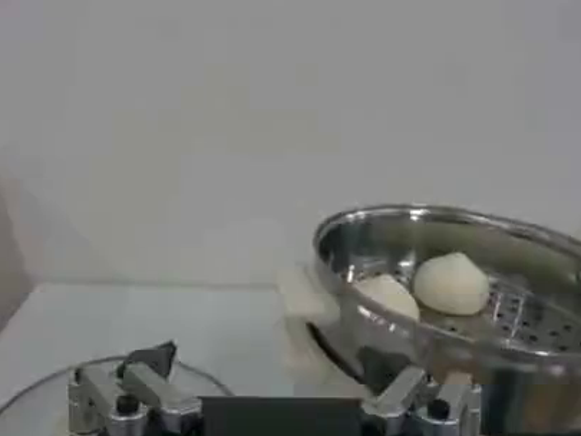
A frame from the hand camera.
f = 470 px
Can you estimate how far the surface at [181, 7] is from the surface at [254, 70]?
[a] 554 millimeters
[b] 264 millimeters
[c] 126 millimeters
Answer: [c] 126 millimeters
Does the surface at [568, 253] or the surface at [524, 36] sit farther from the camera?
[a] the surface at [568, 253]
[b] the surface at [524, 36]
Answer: [b] the surface at [524, 36]
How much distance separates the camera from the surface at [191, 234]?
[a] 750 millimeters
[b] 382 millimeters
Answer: [a] 750 millimeters
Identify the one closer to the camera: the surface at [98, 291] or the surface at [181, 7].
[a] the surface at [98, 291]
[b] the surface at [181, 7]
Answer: [b] the surface at [181, 7]
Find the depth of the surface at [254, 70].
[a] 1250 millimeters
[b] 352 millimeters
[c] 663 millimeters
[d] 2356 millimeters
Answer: [c] 663 millimeters
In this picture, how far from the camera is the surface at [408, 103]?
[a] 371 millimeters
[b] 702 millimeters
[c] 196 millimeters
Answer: [b] 702 millimeters
